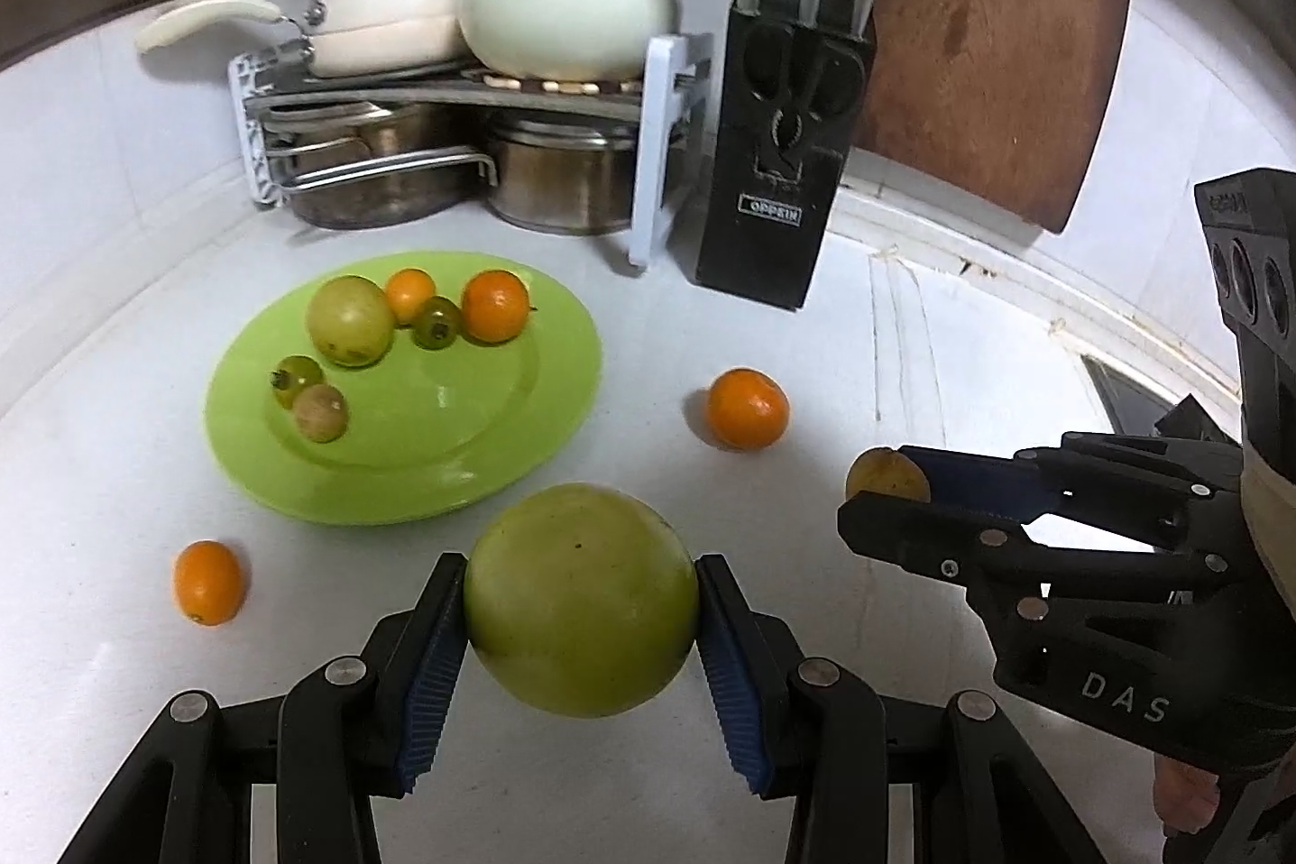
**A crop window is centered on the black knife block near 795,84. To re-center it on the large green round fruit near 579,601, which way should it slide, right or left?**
Left

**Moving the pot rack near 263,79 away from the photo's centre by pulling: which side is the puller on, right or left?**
Left

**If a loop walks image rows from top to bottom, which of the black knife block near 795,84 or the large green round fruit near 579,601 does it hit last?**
The large green round fruit

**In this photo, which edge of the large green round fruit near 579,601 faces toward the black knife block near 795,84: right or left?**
Right

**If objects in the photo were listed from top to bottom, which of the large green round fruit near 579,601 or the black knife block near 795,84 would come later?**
The large green round fruit

